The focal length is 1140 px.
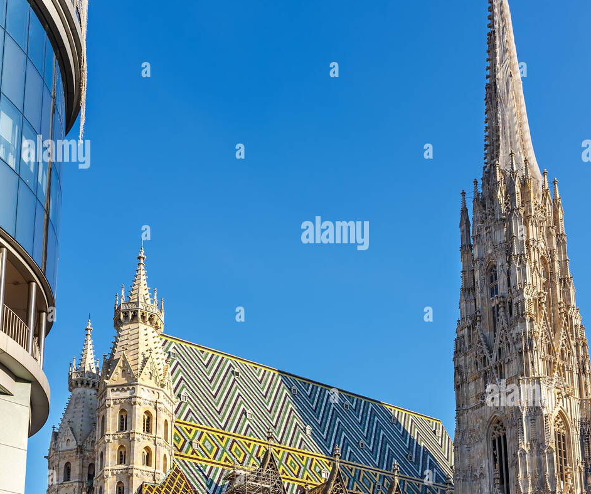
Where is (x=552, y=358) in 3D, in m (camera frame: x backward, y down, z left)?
(-73.87, 7.30, -16.85)

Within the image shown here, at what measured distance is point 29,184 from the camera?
29.0 metres

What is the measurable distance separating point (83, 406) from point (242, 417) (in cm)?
1031

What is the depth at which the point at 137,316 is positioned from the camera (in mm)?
67568

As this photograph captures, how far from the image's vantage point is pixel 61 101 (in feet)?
108

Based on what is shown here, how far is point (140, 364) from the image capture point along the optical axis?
64950 mm

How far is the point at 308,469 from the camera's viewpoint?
74012 millimetres

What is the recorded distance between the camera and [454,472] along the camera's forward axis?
73.9 metres

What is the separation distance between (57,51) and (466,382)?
49.6 m

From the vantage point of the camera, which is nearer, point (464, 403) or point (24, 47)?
point (24, 47)

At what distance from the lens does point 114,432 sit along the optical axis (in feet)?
207

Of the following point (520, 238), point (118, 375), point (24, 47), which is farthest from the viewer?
point (520, 238)

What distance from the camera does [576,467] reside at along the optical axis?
70312mm

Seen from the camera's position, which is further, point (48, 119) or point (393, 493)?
point (393, 493)

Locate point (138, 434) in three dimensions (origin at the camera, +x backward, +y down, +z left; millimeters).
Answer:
(-62893, 10378, 8673)

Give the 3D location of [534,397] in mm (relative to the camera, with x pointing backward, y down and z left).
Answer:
(-70958, 9508, -15079)

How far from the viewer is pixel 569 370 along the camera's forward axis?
75.1 metres

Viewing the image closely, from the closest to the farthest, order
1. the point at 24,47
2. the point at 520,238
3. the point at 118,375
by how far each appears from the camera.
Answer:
the point at 24,47 < the point at 118,375 < the point at 520,238

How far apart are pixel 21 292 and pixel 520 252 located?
51.8m

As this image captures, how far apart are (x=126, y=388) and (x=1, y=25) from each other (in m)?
38.2

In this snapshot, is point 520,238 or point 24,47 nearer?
point 24,47

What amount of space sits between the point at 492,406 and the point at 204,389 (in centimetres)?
1871

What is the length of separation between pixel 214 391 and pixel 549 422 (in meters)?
21.7
